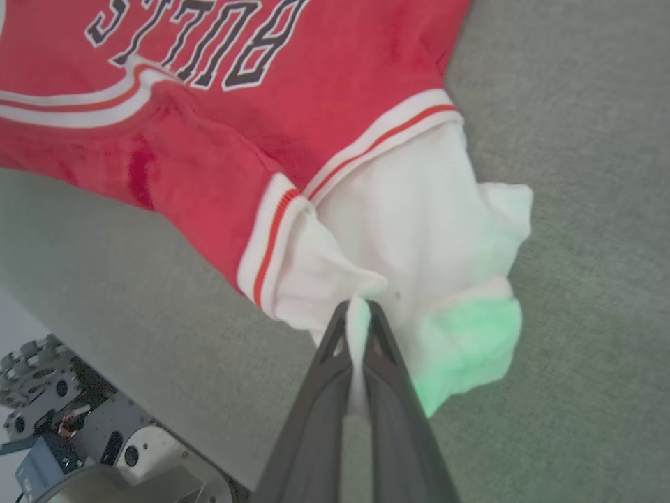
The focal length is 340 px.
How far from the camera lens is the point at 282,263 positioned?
12.9 centimetres

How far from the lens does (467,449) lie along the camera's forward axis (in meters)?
0.139

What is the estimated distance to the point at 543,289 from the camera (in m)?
0.133

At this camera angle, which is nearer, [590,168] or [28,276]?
[590,168]

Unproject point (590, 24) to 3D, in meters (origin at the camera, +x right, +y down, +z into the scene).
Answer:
(0.109, -0.098, 0.138)

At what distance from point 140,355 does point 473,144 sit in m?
0.212

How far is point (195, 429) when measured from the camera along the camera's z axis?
0.632ft

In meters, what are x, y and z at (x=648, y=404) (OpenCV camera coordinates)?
(0.115, 0.056, 0.118)

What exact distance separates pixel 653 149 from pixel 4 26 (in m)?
0.414

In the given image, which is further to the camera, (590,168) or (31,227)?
(31,227)

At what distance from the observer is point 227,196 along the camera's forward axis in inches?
5.86

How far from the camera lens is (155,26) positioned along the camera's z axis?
211mm

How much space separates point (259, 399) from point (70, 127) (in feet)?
0.542

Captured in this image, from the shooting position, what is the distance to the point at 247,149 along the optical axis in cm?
14.6

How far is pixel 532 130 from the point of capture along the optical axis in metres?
0.140

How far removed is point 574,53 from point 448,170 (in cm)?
7.7
